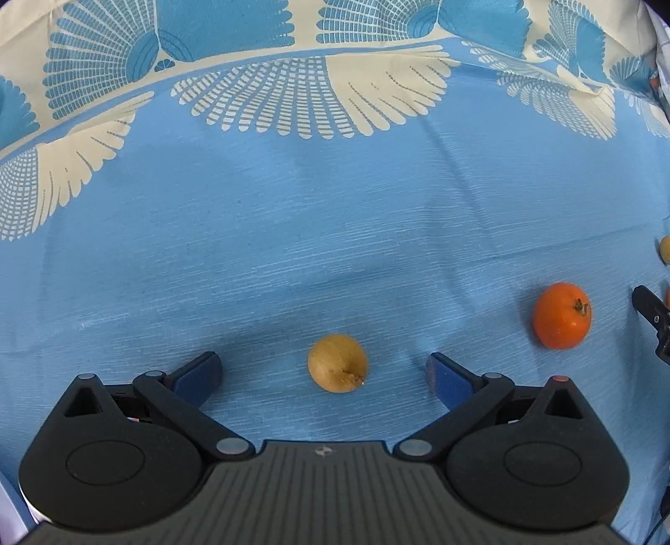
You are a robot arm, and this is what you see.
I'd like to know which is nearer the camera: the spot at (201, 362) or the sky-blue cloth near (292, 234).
The spot at (201, 362)
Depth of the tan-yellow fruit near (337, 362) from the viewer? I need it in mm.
About 127 mm
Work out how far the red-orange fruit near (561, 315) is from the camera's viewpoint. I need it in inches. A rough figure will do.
About 5 in
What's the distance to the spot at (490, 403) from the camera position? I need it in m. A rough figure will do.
About 0.07 m
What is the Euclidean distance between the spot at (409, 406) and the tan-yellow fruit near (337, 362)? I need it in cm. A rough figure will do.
About 4 cm
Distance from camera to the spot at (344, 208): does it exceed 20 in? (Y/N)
N
